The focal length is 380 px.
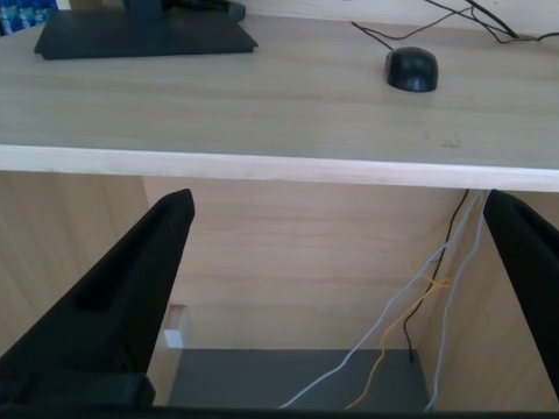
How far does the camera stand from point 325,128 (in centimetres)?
26.8

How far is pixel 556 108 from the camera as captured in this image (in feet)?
1.07

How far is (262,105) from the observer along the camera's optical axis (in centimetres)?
30.1

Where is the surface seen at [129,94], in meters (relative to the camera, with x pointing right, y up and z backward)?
(-0.118, 0.090, -0.311)

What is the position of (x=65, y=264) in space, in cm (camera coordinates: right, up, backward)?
(-26.7, -7.0, -49.4)

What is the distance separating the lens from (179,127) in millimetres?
257

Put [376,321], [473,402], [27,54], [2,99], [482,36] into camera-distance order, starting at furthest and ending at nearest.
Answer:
1. [376,321]
2. [473,402]
3. [482,36]
4. [27,54]
5. [2,99]

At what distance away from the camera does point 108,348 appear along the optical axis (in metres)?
0.08

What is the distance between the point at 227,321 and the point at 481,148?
0.89 metres

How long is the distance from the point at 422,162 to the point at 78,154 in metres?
0.20

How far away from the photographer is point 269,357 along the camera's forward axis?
3.474ft

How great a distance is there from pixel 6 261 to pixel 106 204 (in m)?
0.22

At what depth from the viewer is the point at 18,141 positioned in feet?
0.77

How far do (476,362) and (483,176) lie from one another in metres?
0.70

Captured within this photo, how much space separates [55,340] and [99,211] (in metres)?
0.55

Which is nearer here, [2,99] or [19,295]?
[2,99]

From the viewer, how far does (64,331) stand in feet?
0.26

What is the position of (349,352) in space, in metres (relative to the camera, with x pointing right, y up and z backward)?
(0.197, -0.405, -1.053)

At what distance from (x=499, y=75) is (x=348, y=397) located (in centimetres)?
86.5

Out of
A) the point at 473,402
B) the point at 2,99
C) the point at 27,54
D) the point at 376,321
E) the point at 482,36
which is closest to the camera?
the point at 2,99

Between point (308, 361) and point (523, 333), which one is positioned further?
point (308, 361)

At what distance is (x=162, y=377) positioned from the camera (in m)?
0.96

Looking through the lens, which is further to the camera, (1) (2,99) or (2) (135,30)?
(2) (135,30)
